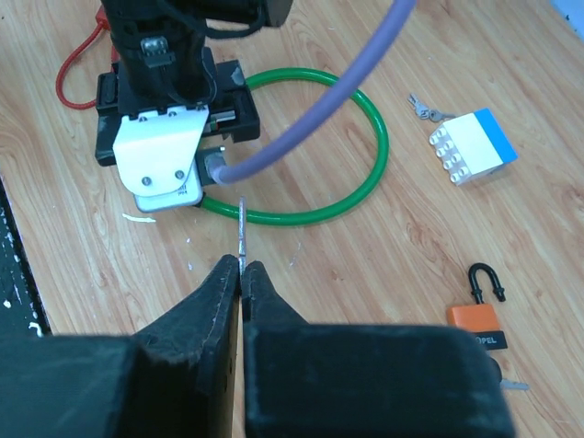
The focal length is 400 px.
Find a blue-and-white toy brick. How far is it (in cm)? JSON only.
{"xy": [475, 151], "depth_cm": 40.7}
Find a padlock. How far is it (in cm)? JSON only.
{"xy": [475, 317], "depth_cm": 36.5}
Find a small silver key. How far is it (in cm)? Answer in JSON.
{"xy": [518, 386], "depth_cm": 36.6}
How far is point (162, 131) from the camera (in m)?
0.252
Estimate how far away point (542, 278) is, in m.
0.402
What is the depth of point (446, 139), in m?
0.418
